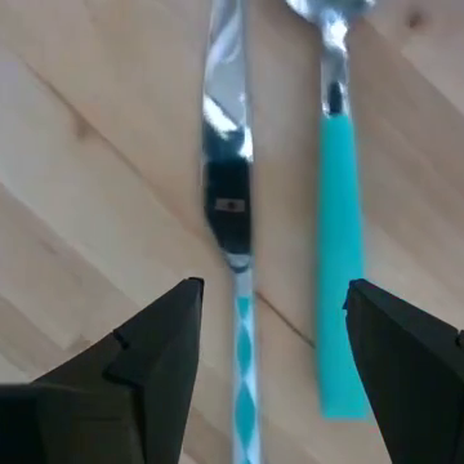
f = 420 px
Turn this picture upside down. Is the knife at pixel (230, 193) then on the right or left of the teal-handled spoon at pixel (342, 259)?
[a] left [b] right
[b] right
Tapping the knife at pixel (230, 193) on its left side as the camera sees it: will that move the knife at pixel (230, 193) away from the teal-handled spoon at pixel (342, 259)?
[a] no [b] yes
[a] no
